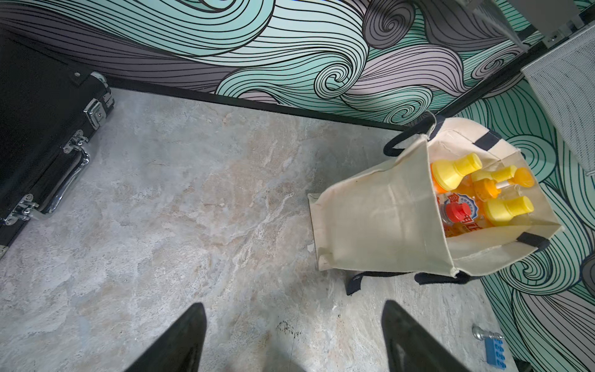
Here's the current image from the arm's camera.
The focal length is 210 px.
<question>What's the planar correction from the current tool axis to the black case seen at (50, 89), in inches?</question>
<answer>left: 12.6; up: 3.0</answer>
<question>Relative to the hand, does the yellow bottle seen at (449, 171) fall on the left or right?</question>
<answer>right</answer>
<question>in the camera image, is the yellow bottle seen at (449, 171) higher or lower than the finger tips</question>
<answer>higher</answer>
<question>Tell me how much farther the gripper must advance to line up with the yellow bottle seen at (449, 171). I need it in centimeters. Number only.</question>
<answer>26.5</answer>
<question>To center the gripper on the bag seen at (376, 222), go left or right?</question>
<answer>right</answer>
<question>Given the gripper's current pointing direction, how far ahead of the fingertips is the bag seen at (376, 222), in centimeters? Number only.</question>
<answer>17.8</answer>
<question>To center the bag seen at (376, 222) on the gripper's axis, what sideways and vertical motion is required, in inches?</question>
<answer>right: 4.6; down: 3.2</answer>
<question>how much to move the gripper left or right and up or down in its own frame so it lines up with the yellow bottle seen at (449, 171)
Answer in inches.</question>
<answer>right: 10.4; down: 1.7</answer>
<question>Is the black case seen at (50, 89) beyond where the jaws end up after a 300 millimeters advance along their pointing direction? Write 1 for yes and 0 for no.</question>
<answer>0</answer>
